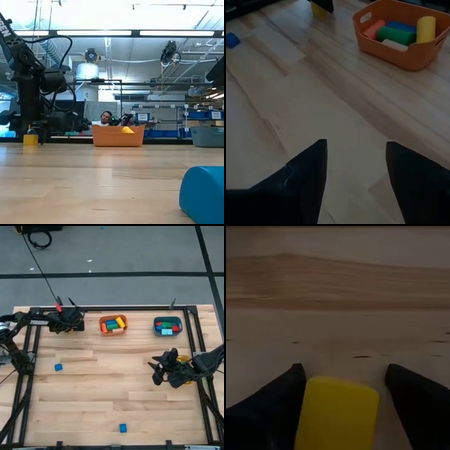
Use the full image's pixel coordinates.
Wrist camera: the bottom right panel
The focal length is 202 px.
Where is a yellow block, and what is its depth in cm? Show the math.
Location: (337, 411)
Edges: (300, 412), (375, 421)
Span in pixels = sqrt((375 - 300)^2 + (421 - 412)^2) = 76 px
Real span: about 3.1 cm
Distance from the camera = focal length * real span / span in pixels = 202 * 3.1 / 76 = 8.2 cm
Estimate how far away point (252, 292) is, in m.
0.111
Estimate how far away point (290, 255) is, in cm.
11.2
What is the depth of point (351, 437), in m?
0.083
